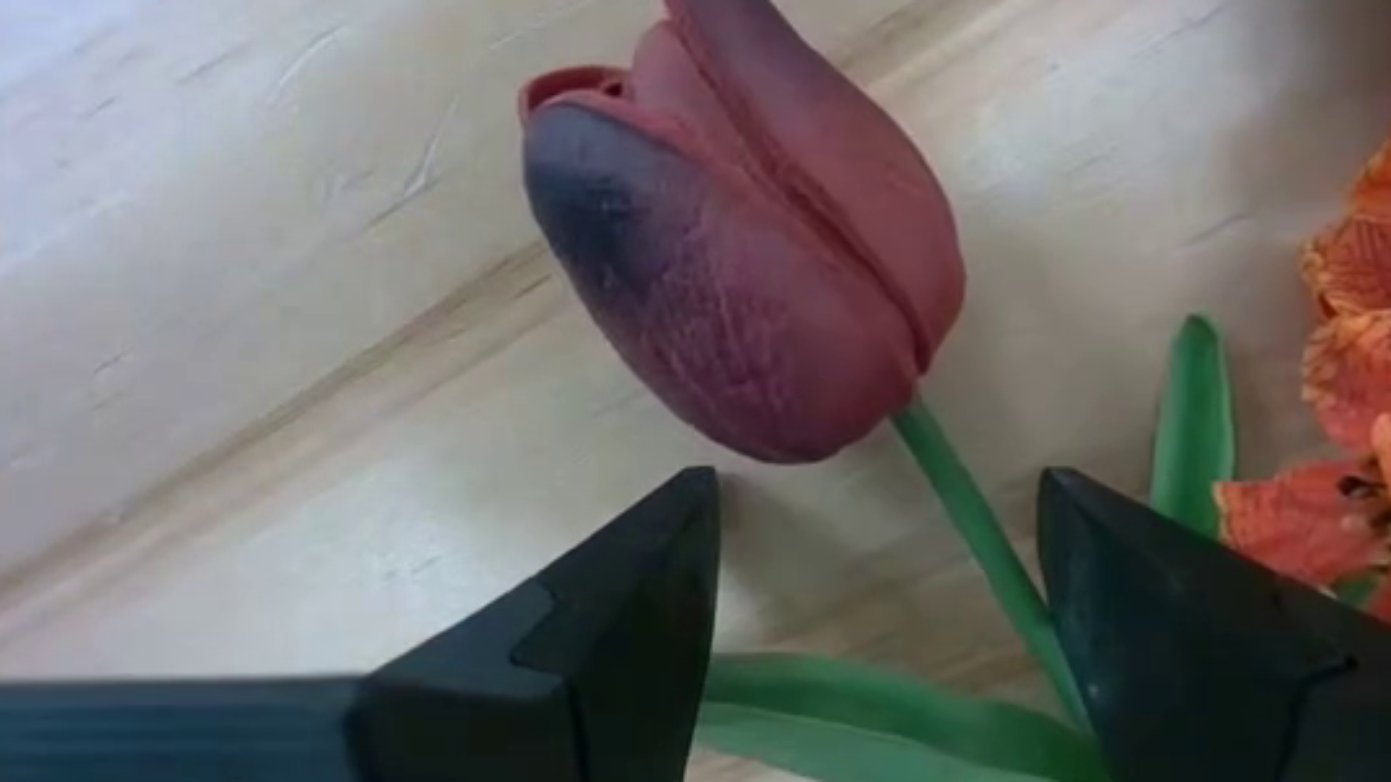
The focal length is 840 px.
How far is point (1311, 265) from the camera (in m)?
0.09
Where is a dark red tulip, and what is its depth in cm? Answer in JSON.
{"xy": [744, 213], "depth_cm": 7.3}
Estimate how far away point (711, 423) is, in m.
0.08
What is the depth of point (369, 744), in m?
0.04
